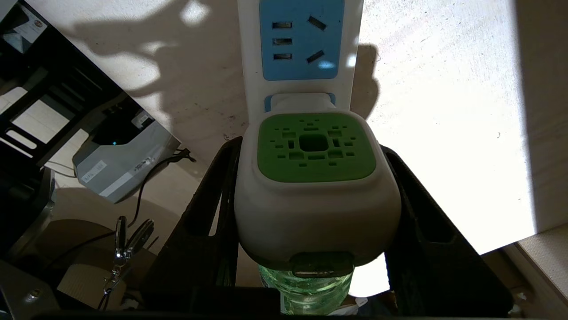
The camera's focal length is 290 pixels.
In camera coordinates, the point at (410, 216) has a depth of 0.079 meters.
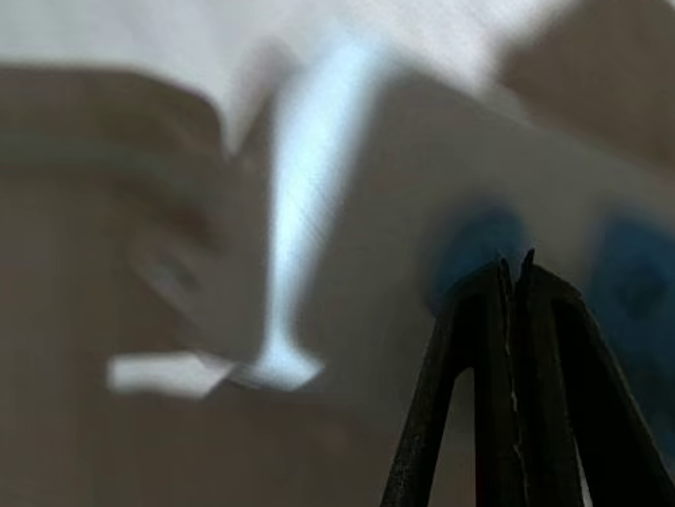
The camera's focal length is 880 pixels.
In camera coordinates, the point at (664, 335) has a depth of 0.148 meters.
